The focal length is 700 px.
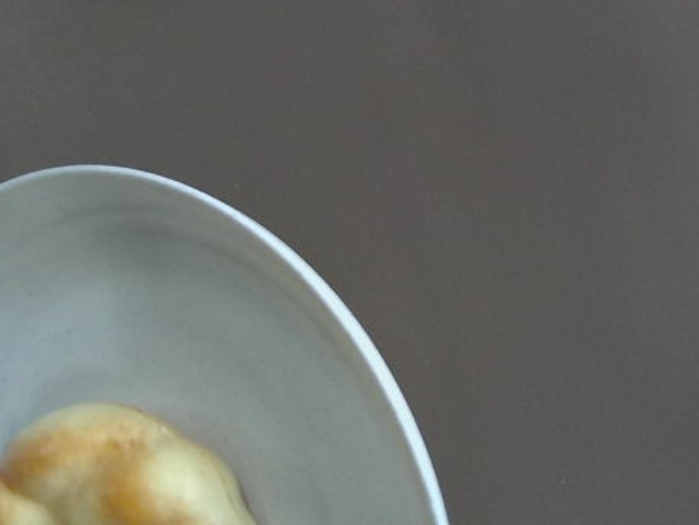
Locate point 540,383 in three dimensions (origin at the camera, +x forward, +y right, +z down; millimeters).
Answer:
(354, 97, 62)

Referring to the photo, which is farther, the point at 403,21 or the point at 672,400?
the point at 403,21

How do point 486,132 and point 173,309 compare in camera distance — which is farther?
point 486,132

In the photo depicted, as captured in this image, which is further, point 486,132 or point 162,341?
point 486,132

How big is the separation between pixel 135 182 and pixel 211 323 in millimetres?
41

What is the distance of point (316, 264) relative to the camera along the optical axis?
15.75 inches

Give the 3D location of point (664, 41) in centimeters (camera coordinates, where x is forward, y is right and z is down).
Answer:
(32.1, 15.1, -10.5)

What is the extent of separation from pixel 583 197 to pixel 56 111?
0.34 m

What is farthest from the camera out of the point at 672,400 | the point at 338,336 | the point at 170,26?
the point at 170,26

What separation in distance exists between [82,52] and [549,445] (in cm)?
37.2

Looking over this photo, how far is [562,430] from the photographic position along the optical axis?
1.154ft

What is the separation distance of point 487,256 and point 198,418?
20.7 centimetres

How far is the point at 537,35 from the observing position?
1.129 ft

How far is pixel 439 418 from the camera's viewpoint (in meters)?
0.38

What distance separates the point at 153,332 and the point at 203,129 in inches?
9.94

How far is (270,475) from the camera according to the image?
0.18m

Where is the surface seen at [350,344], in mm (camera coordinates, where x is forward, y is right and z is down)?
(168, 0, 19)

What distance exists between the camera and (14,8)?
47.7 centimetres

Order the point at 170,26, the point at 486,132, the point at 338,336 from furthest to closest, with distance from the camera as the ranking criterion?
the point at 170,26 → the point at 486,132 → the point at 338,336

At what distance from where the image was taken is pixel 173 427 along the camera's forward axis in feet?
0.64

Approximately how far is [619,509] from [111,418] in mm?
259

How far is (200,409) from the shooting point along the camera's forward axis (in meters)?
0.19

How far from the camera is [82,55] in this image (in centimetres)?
45.7
